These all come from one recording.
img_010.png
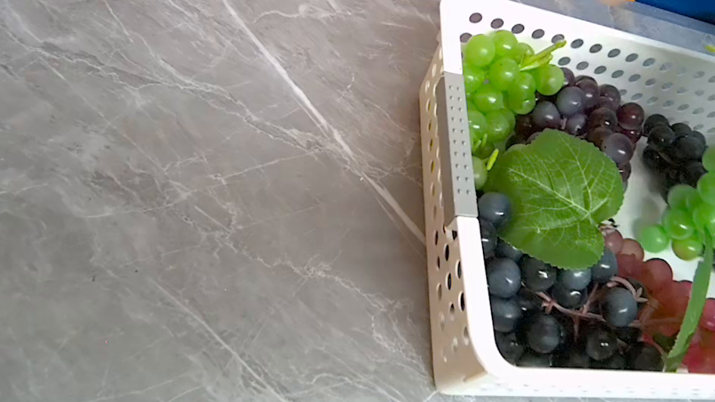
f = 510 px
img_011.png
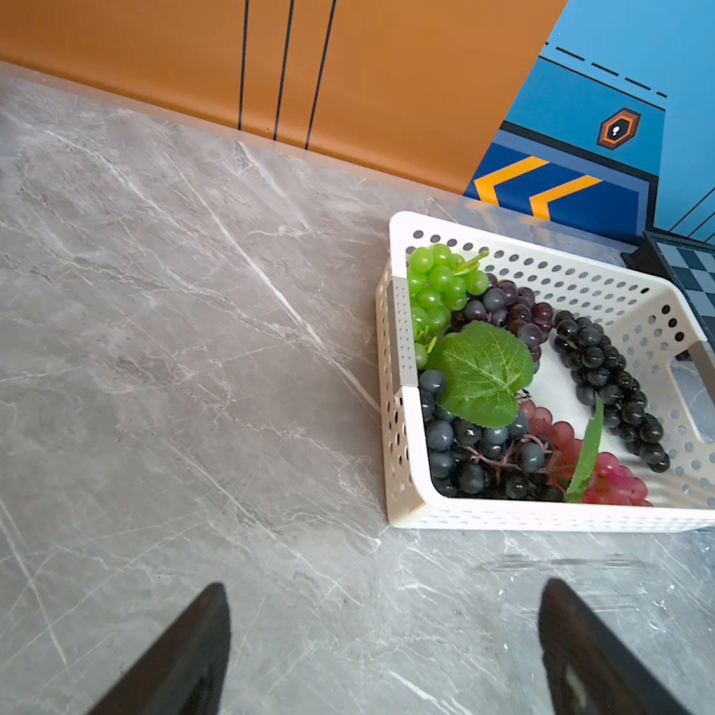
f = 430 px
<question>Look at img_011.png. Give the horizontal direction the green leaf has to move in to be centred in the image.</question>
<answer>Left.</answer>
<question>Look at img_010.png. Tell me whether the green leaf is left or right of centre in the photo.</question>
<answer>Right.</answer>
